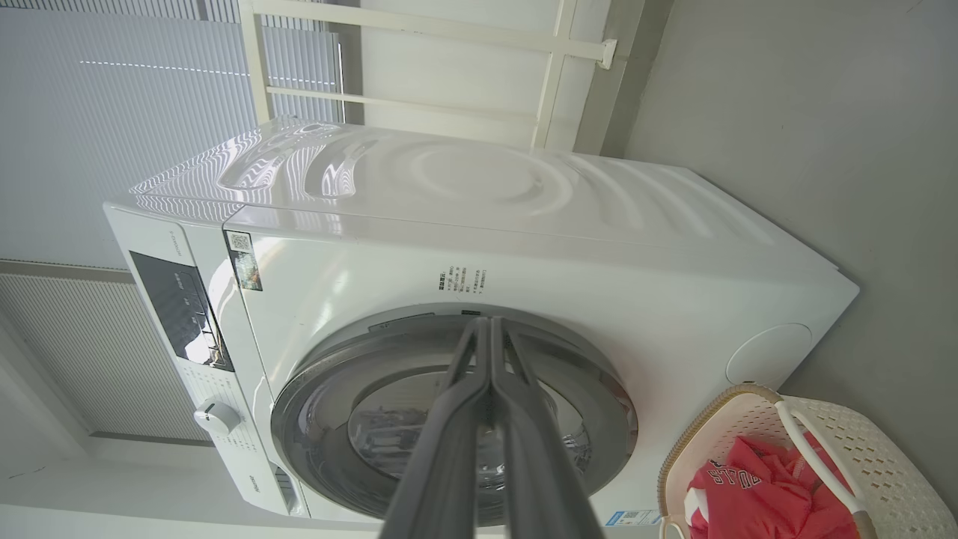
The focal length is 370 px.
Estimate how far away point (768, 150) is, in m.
0.592
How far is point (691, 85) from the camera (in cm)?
81.5
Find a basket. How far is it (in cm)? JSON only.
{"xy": [876, 504], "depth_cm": 30.3}
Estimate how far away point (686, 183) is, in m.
0.694
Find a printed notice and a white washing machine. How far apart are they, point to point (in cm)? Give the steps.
Printed notice: pixel (460, 278), depth ≈ 38.0 cm
White washing machine: pixel (327, 240), depth ≈ 36.0 cm
Difference in the image plane ≈ 13.6 cm
Depth difference = 38.0 − 36.0 = 2.0 cm
Total distance = √(difference in the image plane² + depth difference²) = √(13.6² + 2.0²) = 13.7 cm
